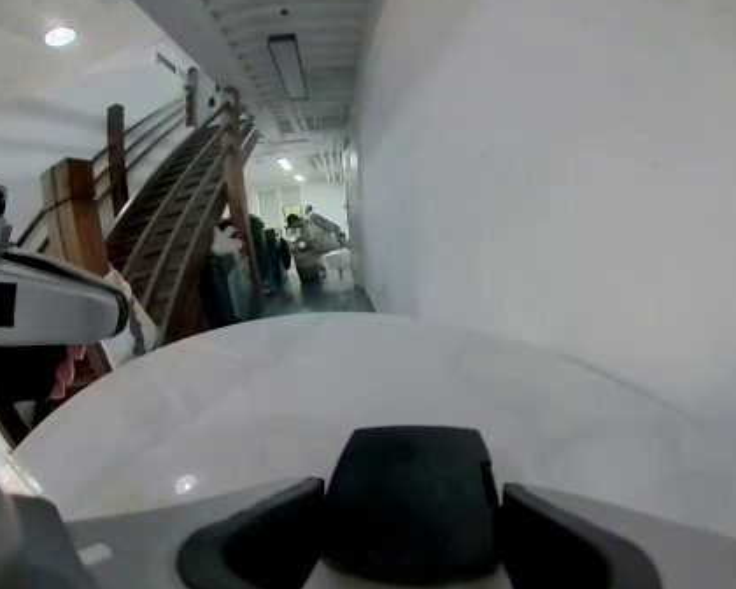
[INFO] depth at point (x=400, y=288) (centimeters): 123.9
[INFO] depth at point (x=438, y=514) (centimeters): 7.8
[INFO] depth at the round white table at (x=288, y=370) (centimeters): 22.0
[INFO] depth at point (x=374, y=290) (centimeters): 222.2
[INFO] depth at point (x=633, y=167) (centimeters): 16.7
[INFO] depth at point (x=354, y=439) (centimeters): 11.1
